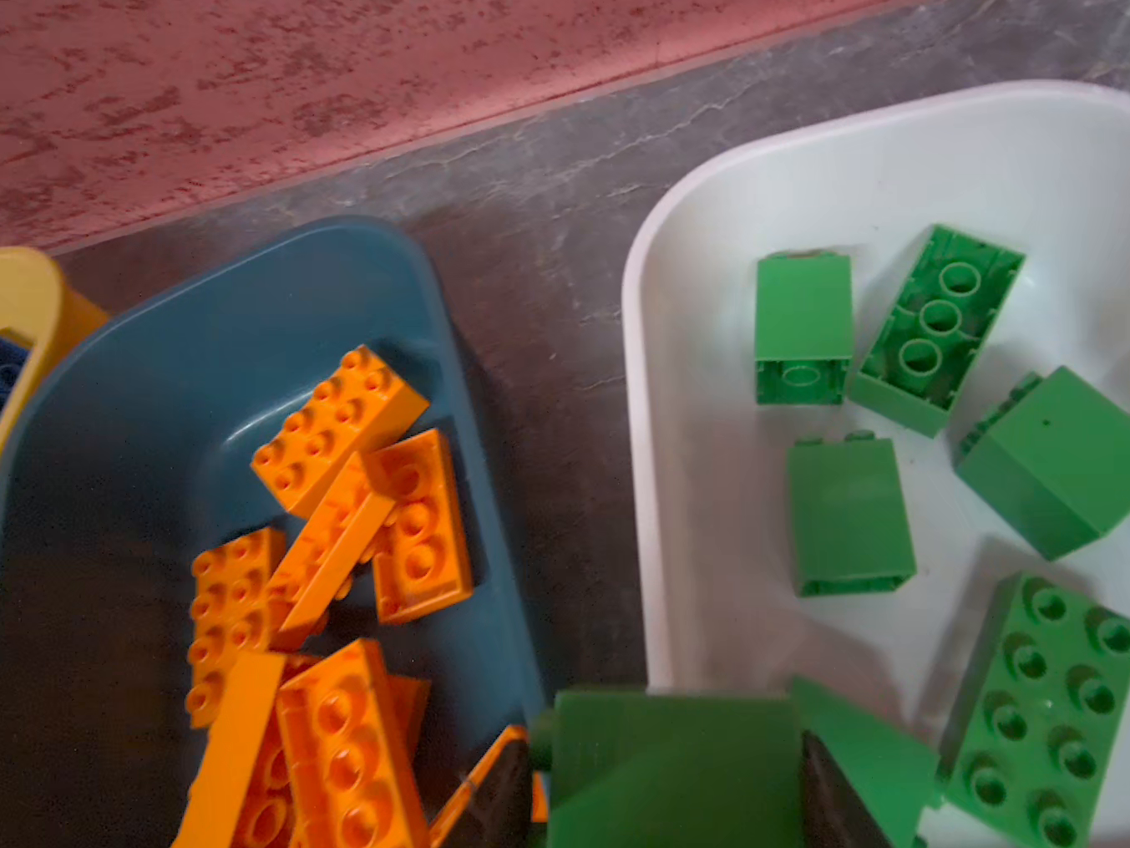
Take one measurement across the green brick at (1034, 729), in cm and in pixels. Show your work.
Real span: about 6.3 cm
Opposite edges: (1002, 834), (1077, 593)
Span in the image = sqrt((1077 - 1002)^2 + (834 - 593)^2) = 252 px
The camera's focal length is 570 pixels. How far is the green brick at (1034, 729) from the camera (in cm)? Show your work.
Depth = focal length * real span / span in the image = 570 * 6.3 / 252 = 14.2 cm
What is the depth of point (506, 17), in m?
0.290
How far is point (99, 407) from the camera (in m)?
0.214
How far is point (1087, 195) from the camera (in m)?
0.176
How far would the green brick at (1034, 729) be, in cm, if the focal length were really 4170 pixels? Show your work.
Depth = focal length * real span / span in the image = 4170 * 6.3 / 252 = 104.2 cm
